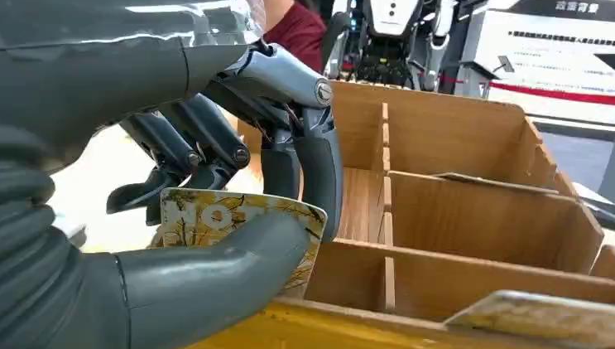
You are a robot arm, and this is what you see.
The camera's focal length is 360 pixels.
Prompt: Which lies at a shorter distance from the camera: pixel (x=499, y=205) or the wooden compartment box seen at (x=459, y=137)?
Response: pixel (x=499, y=205)

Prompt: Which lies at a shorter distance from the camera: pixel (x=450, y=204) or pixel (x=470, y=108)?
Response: pixel (x=450, y=204)

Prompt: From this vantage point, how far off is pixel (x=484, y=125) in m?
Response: 0.240 m

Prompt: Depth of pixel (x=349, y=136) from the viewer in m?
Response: 0.261 m

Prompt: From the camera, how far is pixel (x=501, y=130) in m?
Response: 0.239 m

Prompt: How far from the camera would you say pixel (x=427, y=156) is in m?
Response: 0.254 m

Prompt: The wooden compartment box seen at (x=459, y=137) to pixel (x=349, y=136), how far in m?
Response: 0.076 m

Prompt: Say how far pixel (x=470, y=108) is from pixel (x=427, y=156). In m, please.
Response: 0.043 m

